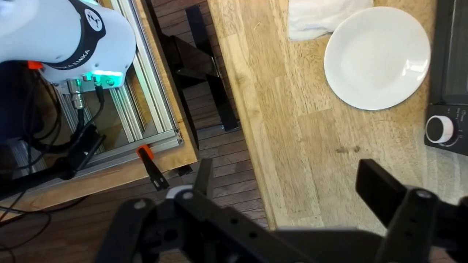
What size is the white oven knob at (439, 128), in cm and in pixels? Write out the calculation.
Physical span ≈ 4.3 cm
Endpoints: (439, 115), (439, 143)
Span in the image = 143 - 115 = 28 px
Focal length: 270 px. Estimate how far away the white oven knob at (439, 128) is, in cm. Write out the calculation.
Depth = focal length × physical span / span in the image = 270 × 4.3 / 28 = 41.5 cm
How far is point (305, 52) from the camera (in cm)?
49.0
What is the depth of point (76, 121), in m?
0.60
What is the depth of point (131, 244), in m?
0.09
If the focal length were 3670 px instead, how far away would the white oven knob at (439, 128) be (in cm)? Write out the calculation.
Depth = focal length × physical span / span in the image = 3670 × 4.3 / 28 = 563.6 cm
